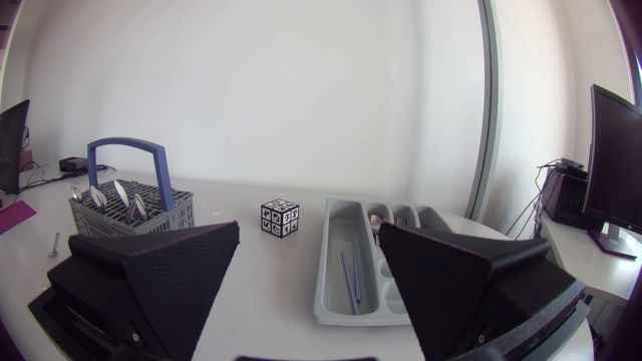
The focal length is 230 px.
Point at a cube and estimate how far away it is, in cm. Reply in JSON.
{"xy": [280, 217], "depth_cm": 45.8}
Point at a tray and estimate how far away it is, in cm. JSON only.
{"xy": [332, 271], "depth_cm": 36.4}
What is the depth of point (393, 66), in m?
0.731
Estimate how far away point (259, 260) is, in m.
0.380
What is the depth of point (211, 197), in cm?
65.3
